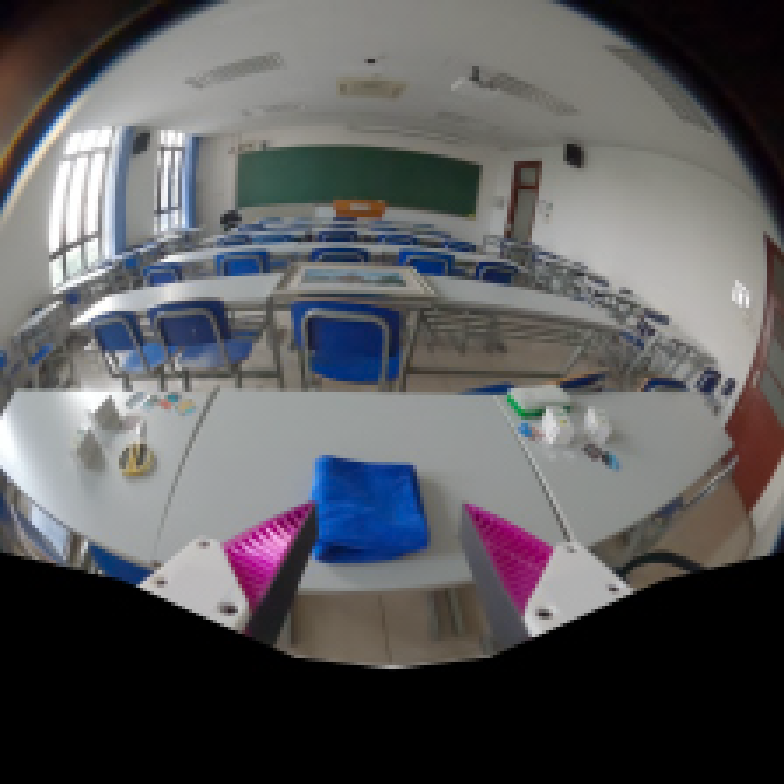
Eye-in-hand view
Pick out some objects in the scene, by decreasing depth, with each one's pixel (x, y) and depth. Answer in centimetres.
- green chalkboard: [411, 180], 582.6 cm
- brown door: [526, 173], 502.2 cm
- blue curtain: [190, 180], 426.8 cm
- blue chair: [432, 264], 193.8 cm
- blue chair: [232, 264], 173.6 cm
- blue chair: [162, 274], 152.0 cm
- framed picture: [306, 278], 123.1 cm
- blue chair: [337, 341], 105.3 cm
- blue chair: [197, 337], 103.7 cm
- white box: [596, 425], 55.2 cm
- white box: [558, 428], 52.9 cm
- blue folded towel: [365, 512], 35.7 cm

